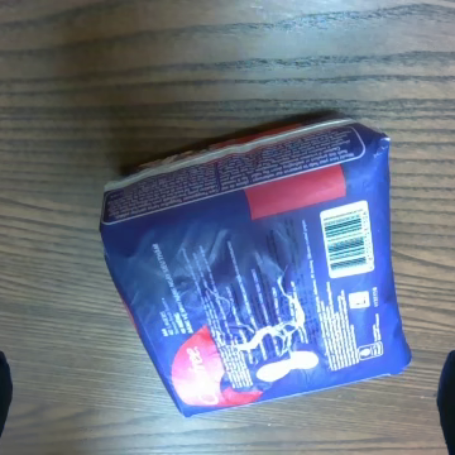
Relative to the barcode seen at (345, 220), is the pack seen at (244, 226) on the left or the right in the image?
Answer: left
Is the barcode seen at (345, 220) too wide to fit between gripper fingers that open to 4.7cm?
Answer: No
